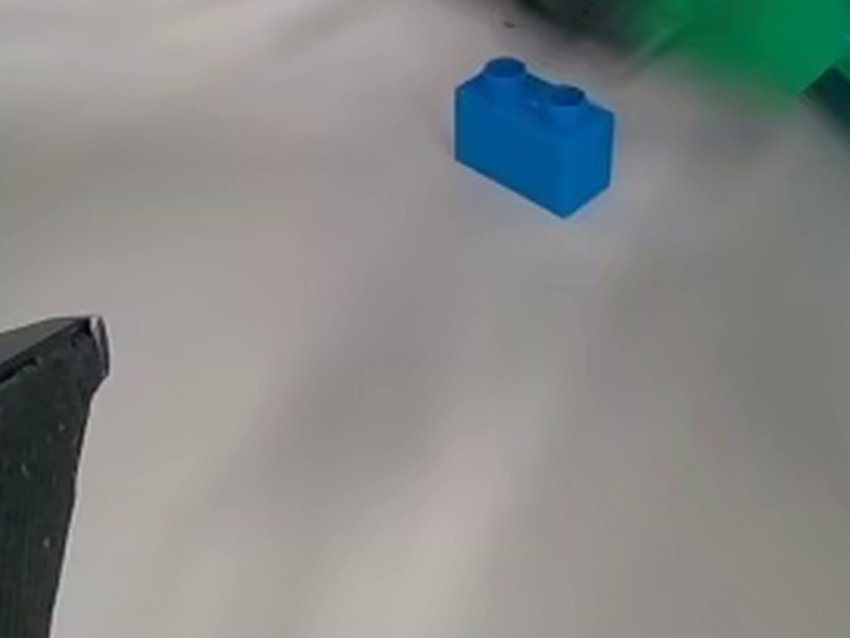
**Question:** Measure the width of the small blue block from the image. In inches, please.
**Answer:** I'd estimate 0.9 in.

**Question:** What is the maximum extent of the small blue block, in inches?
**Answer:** I'd guess 1.4 in.

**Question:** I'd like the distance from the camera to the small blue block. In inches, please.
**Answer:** It's roughly 9.5 in from the lens.

